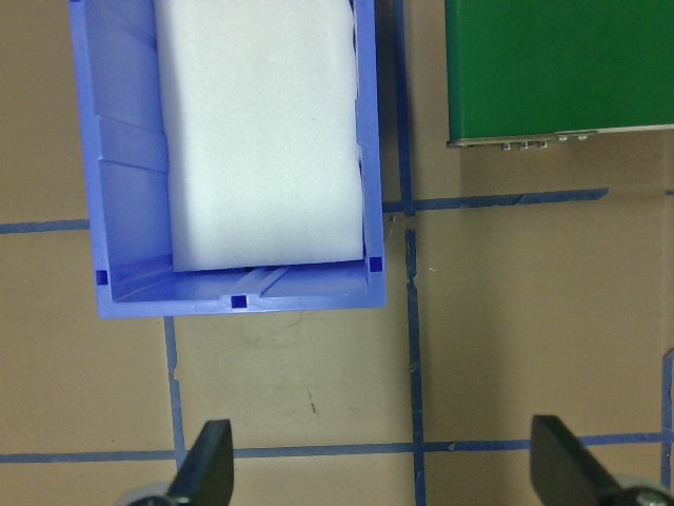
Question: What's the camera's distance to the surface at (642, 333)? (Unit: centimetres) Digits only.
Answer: 45.8

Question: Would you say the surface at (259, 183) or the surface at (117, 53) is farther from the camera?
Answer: surface at (259, 183)

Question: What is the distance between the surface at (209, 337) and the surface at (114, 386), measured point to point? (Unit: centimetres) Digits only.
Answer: 11.2

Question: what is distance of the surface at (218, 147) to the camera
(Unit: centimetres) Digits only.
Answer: 42.6

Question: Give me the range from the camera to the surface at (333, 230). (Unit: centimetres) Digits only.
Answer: 42.8

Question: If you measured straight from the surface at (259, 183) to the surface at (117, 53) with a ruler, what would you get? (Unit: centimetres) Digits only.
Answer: 14.5

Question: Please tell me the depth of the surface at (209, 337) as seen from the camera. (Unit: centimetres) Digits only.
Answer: 48.1

